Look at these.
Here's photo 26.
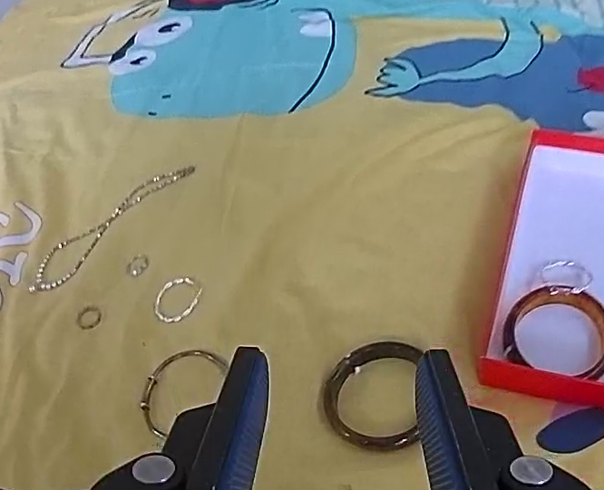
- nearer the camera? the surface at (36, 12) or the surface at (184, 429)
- the surface at (184, 429)
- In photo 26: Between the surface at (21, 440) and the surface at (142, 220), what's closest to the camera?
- the surface at (21, 440)
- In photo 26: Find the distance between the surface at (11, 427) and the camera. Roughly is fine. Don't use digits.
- thirty-seven centimetres
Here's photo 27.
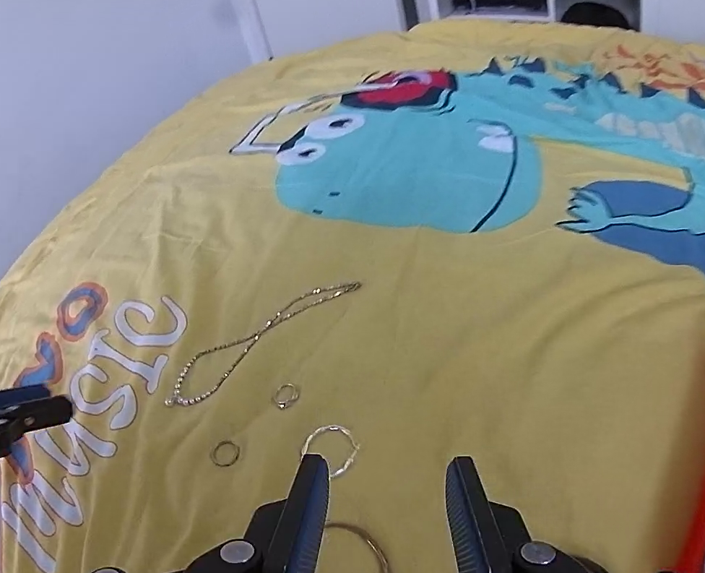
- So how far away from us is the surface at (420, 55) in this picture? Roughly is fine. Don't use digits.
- eighty-three centimetres
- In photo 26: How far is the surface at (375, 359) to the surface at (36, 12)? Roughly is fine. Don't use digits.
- one hundred eight centimetres
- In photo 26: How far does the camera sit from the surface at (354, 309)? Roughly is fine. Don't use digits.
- thirty-nine centimetres
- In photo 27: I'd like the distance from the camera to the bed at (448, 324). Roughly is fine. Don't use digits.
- thirty-two centimetres
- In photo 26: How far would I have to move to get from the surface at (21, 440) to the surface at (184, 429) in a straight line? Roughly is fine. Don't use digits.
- thirty-four centimetres
